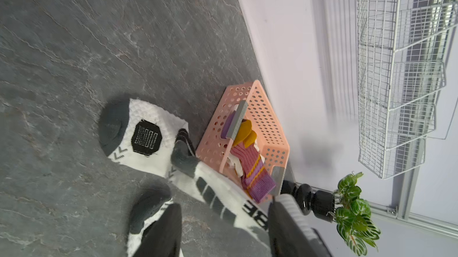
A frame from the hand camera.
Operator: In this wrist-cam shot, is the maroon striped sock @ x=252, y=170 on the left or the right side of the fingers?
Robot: right
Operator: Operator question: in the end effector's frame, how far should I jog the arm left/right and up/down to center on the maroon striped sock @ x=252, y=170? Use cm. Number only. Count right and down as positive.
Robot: (8.1, 28.6)
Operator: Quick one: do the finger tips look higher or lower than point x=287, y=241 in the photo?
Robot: higher
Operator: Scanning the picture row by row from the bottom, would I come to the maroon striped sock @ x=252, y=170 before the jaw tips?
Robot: no
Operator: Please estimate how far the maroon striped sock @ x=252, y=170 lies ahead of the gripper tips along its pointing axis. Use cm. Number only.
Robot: 31.8
